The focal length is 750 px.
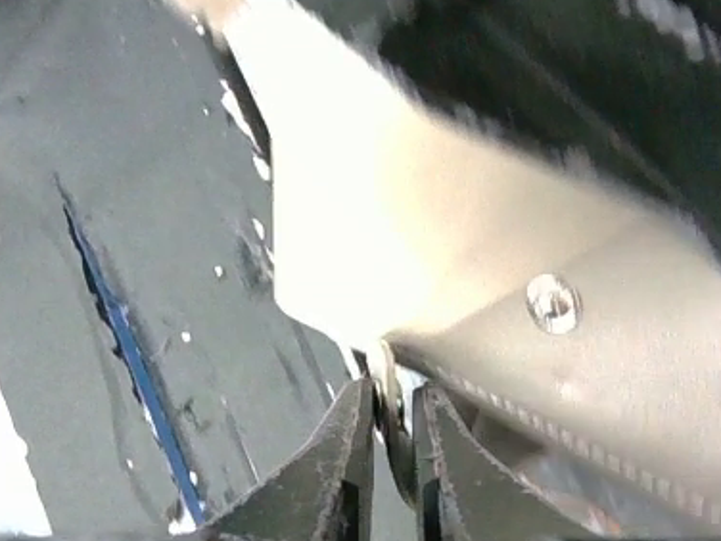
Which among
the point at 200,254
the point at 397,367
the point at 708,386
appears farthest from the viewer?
the point at 200,254

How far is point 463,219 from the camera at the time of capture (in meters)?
0.143

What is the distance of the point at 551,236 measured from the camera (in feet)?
0.456

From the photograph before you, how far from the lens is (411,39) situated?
0.080 metres

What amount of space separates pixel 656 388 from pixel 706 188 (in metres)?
0.050

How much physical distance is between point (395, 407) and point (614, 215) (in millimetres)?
60

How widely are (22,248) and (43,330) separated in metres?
0.025

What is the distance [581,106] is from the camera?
3.56 inches

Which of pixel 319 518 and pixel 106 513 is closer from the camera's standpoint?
pixel 319 518

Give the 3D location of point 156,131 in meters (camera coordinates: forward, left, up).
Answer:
(0.198, 0.052, 0.035)

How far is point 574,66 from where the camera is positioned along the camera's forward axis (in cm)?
8.6

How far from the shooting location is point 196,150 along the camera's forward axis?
0.191 meters

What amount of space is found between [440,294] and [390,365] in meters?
0.019

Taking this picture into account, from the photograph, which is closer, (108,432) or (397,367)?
(397,367)

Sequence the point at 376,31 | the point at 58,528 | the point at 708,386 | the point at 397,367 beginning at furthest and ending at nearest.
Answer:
the point at 58,528 → the point at 397,367 → the point at 708,386 → the point at 376,31

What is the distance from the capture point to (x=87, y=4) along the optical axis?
0.690 ft

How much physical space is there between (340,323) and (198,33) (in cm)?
8.4

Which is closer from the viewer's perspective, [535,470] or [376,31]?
[376,31]

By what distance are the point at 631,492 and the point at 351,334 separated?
6.4 cm

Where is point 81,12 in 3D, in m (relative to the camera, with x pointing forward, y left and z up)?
(0.211, 0.075, 0.070)

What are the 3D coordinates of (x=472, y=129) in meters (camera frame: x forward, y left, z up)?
(0.085, -0.013, 0.016)

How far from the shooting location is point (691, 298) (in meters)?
0.129

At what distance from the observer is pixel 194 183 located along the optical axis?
7.55 inches
